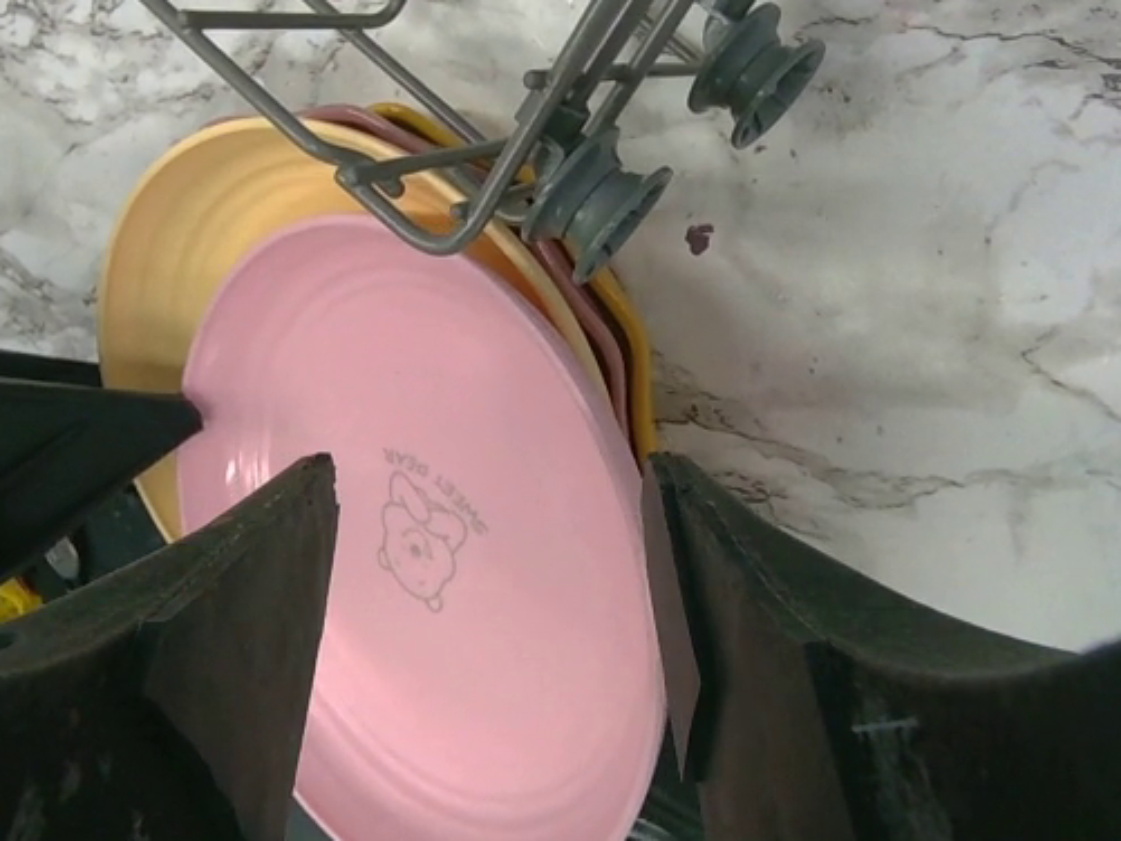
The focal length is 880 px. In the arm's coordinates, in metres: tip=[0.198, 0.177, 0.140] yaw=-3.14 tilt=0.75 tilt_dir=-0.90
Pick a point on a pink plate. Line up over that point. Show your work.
Pink plate: at (488, 710)
Going straight down, the gripper lands at: (730, 310)
Gap right in the picture: about -0.044 m
Gap up in the picture: about -0.109 m
Picture right, in the arm's axes = (cos(yaw), sin(yaw)) = (cos(-3.14), sin(-3.14)) = (-1.000, -0.002)
Picture up, in the arm's axes = (-sin(yaw), cos(yaw)) = (0.002, -1.000)
Move = gap right * picture right + gap up * picture up = -0.044 * (-1.000, -0.002) + (-0.109) * (0.002, -1.000) = (0.044, 0.109) m
Target = tip + move = (0.198, 0.177) + (0.044, 0.109) = (0.242, 0.286) m
Distance to move = sqrt(0.044^2 + 0.109^2) = 0.118 m
Lined up already (within 0.02 m)? 0.118 >= 0.02, so no
